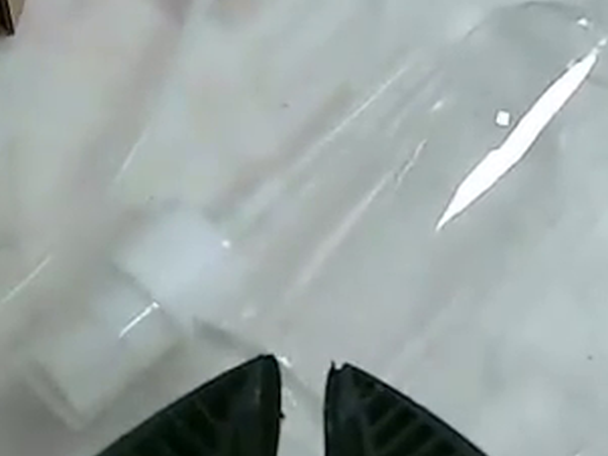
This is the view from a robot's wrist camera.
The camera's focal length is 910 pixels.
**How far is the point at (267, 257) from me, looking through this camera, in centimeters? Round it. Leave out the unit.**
19

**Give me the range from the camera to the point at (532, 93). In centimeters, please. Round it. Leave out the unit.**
21

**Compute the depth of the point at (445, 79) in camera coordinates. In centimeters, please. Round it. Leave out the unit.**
21

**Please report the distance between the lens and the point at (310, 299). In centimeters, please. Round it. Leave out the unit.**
18

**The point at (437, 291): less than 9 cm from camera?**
no

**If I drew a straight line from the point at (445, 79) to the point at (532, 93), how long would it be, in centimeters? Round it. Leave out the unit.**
2

